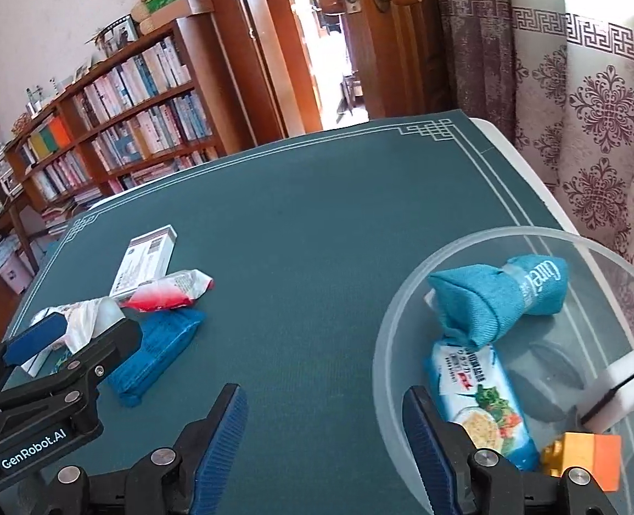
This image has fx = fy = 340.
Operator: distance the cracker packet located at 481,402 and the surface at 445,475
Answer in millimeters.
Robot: 110 mm
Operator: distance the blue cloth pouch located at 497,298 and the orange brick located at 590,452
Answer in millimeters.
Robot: 101 mm
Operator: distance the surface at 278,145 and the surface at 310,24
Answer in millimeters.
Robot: 2411 mm
